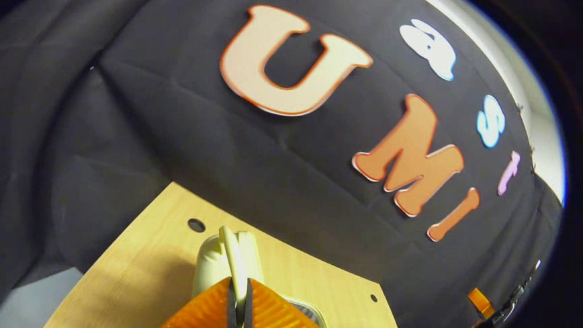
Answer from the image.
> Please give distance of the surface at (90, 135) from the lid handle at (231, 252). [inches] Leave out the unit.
29.3
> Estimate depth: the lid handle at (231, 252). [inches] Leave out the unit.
4.8
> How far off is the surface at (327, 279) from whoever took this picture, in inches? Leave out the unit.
29.0
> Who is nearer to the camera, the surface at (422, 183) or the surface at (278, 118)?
surface at (278, 118)
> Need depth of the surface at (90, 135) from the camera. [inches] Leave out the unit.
18.9
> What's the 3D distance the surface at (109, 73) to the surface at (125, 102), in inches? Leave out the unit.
5.1
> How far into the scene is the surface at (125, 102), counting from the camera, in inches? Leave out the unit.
19.7
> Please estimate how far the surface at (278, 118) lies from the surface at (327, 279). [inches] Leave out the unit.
27.5
